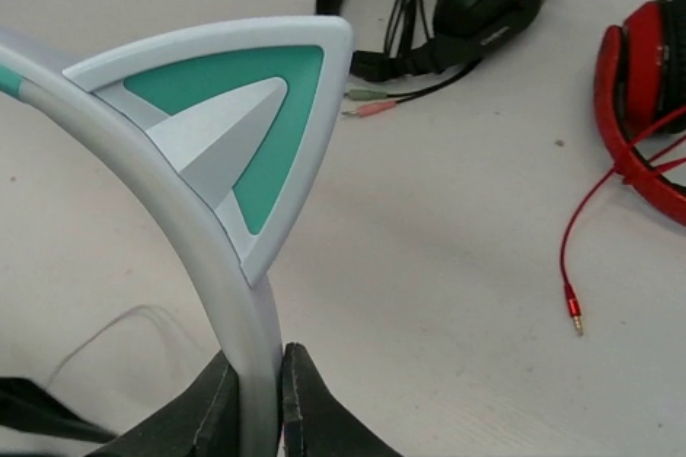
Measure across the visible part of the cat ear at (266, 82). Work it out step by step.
Actual span ≈ 3.9 cm
Opposite edges: (174, 165), (338, 19)
Apparent span = √((338 - 174)² + (165 - 19)²) = 220 px
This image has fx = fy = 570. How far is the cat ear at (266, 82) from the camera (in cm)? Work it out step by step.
Depth = focal length × actual span / apparent span = 570 × 3.9 / 220 = 10.1 cm
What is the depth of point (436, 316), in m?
0.423
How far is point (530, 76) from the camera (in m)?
0.467
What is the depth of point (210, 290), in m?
0.115
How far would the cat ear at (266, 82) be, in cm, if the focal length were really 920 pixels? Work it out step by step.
Depth = focal length × actual span / apparent span = 920 × 3.9 / 220 = 16.3 cm
